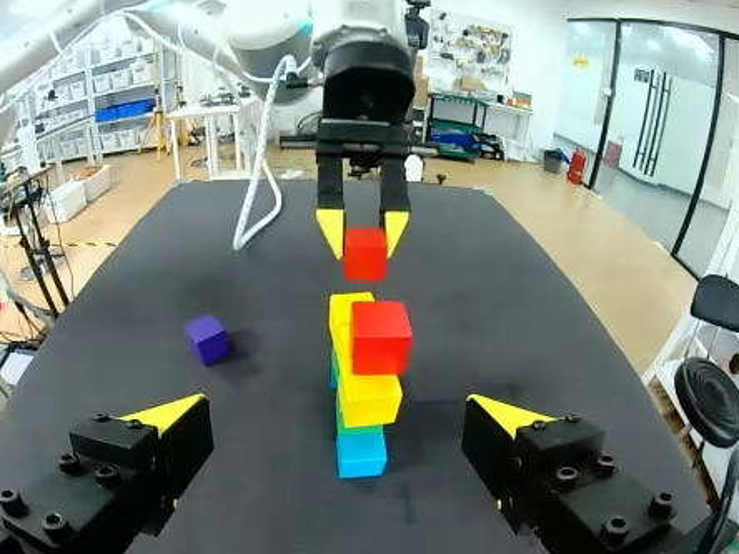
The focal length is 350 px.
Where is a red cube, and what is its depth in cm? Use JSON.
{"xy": [381, 335], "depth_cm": 17.8}
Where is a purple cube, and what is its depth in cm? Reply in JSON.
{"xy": [208, 338], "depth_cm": 28.6}
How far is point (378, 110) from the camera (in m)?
0.255
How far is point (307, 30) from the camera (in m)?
0.301
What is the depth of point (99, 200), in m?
2.491
